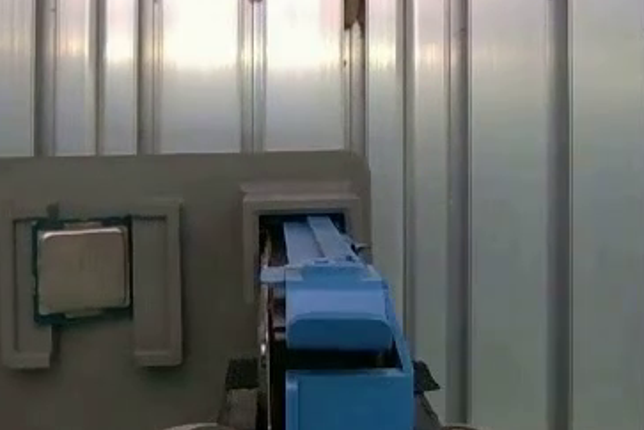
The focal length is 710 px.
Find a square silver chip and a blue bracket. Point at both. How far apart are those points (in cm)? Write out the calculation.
Square silver chip: pixel (82, 256), depth ≈ 25.4 cm
Blue bracket: pixel (350, 411), depth ≈ 11.7 cm
Gap in the image plane ≈ 8.3 cm
Depth gap = 25.4 − 11.7 = 13.7 cm
Distance = √(gap in the image plane² + depth gap²) = √(8.3² + 13.7²) = 16.0 cm
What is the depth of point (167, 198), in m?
0.263
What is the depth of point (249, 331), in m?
0.262
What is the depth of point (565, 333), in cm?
27.7
